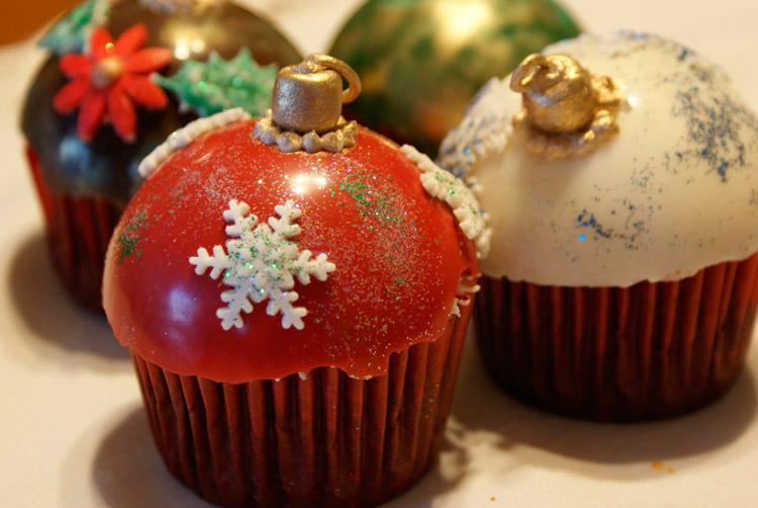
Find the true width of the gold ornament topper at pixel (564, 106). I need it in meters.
0.020 m
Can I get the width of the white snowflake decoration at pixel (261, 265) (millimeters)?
25 mm
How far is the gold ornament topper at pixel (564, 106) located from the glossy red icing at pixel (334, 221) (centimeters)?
5.6 cm
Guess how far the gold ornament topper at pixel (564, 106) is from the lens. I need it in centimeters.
30.7 cm
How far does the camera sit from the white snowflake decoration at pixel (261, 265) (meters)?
0.280 m
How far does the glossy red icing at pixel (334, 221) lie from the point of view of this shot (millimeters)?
285 mm
